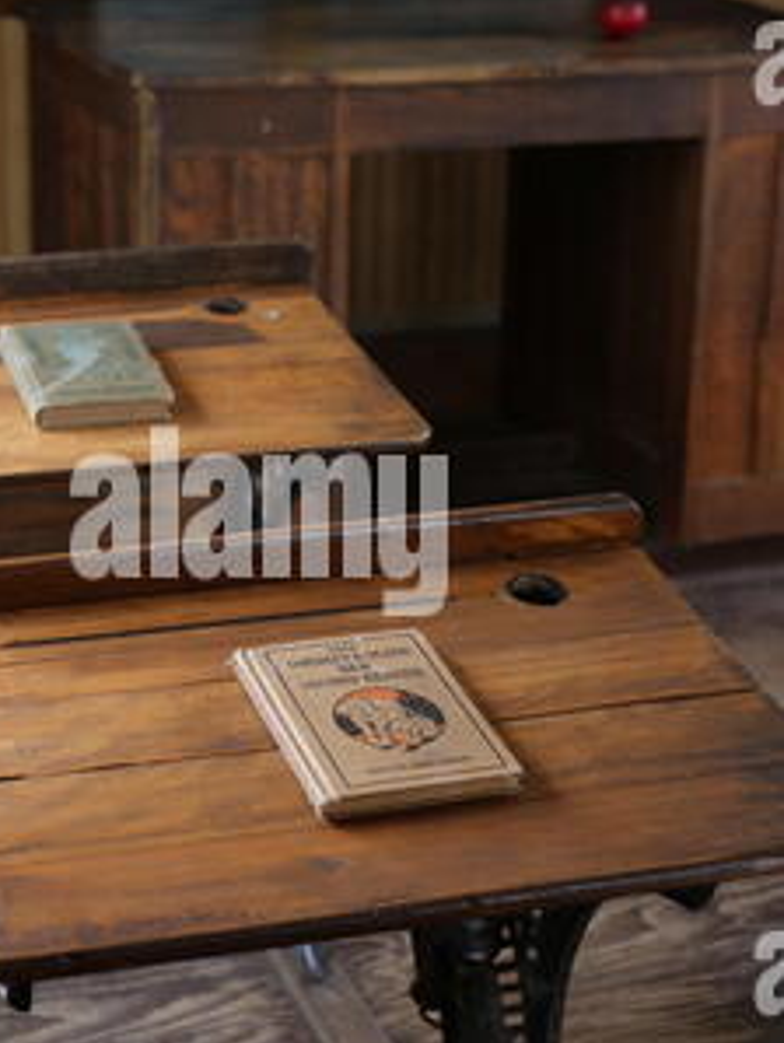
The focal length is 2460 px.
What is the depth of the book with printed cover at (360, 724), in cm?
219.9
